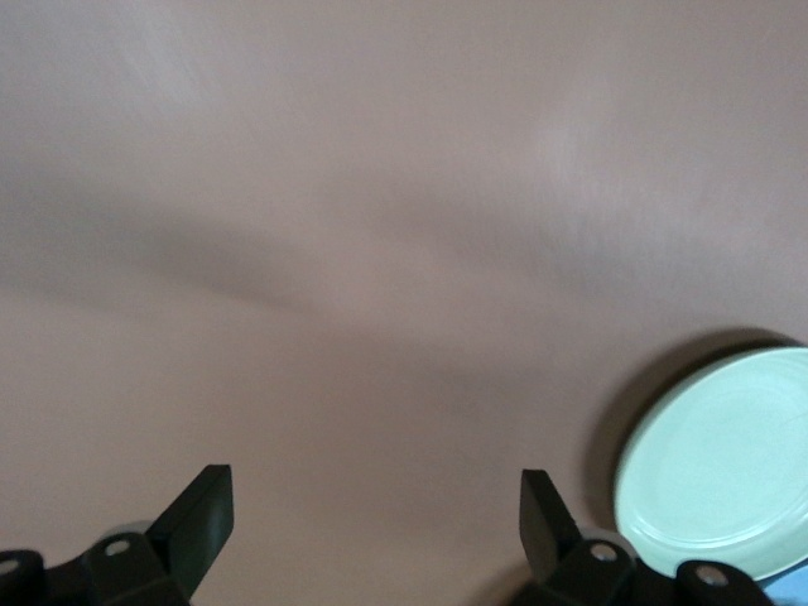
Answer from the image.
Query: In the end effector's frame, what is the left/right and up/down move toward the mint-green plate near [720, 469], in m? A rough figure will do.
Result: Move 0.24 m to the right and 0.07 m down.
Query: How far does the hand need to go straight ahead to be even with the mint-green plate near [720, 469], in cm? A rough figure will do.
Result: 18 cm along the approach axis.
